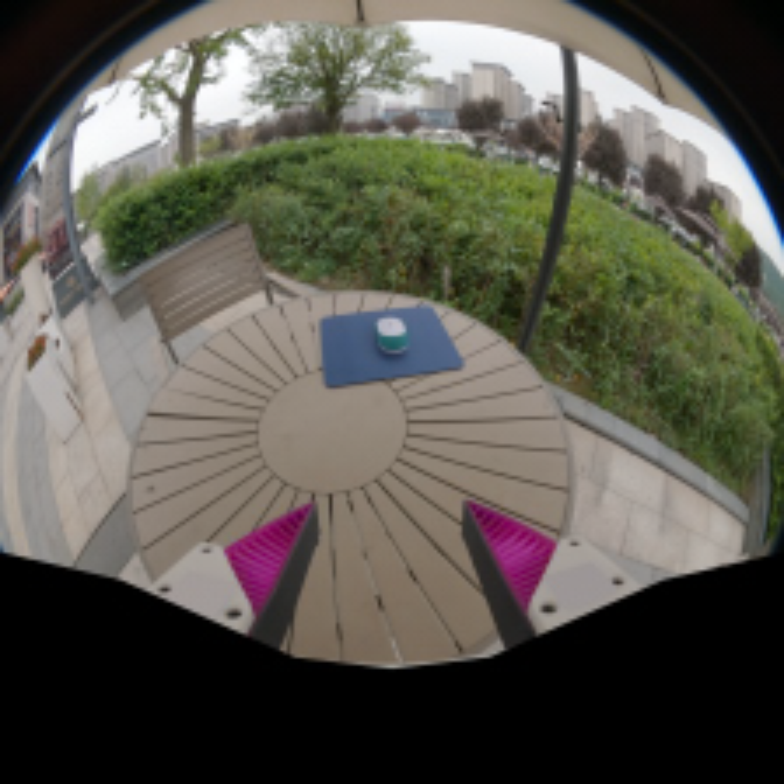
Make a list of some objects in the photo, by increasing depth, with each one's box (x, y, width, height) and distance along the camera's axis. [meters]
- teal and white container: [374, 318, 36, 36], 0.561 m
- blue placemat: [322, 308, 140, 80], 0.592 m
- wooden bench: [136, 224, 137, 140], 0.885 m

